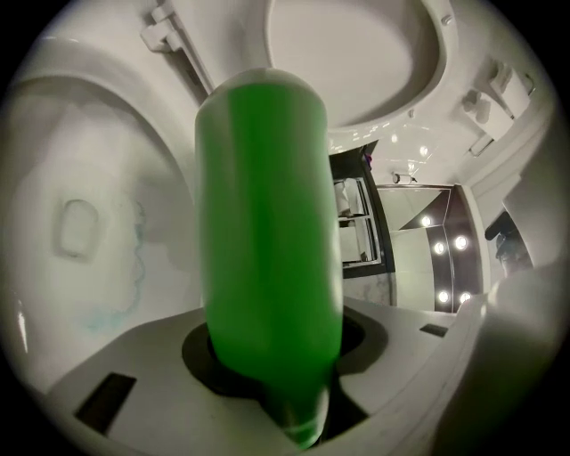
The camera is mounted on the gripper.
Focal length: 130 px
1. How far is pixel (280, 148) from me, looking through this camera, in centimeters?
The camera is 4.7 cm from pixel (280, 148).
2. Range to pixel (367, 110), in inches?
Maybe 6.3 in.
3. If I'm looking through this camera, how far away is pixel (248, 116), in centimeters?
The camera is 4.5 cm from pixel (248, 116).
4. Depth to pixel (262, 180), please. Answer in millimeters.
Looks like 46 mm.
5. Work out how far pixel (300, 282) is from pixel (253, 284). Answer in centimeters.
Approximately 1.7 cm.
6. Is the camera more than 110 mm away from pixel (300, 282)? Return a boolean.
False
